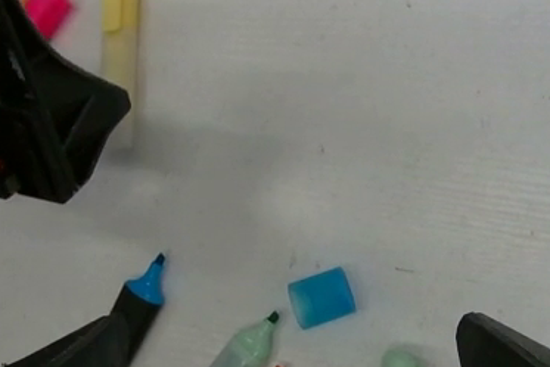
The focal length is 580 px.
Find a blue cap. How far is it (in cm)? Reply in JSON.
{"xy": [322, 296], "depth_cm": 30.7}
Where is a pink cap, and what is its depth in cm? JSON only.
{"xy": [50, 6], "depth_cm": 38.6}
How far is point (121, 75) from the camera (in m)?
0.364
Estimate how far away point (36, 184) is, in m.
0.261
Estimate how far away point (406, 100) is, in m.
0.316
